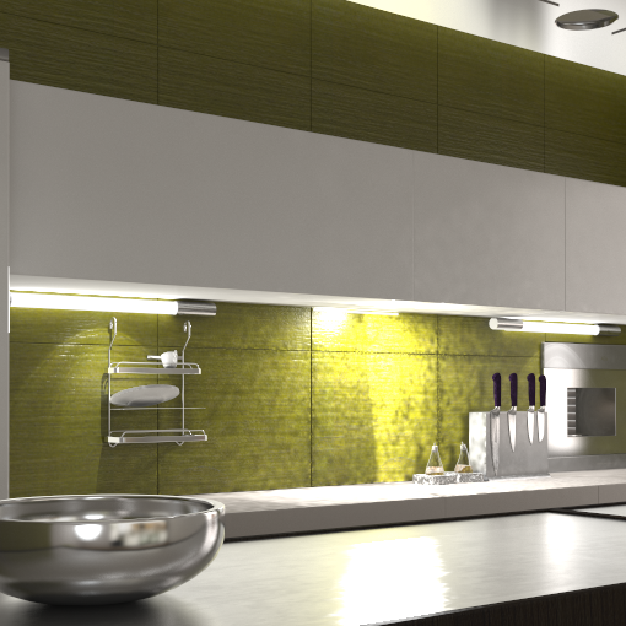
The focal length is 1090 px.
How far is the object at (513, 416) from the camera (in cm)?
359.0
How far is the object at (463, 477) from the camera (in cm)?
352.0
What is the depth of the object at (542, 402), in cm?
367.2
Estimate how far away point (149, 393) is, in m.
2.839
